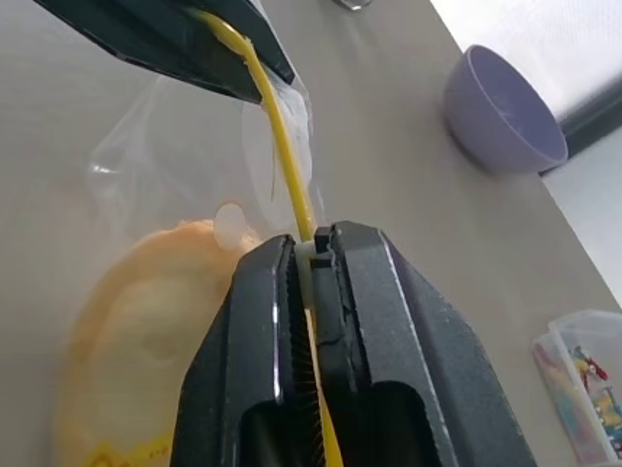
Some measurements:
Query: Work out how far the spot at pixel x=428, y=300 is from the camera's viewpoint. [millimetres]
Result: around 72 mm
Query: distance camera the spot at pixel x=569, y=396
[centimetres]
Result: around 41.6 cm
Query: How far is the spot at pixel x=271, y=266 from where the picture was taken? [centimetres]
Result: around 8.2 cm
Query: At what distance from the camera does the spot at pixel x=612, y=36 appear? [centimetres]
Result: around 82.3 cm
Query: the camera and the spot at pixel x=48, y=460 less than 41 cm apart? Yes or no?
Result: yes
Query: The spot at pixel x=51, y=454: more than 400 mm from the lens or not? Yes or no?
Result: no
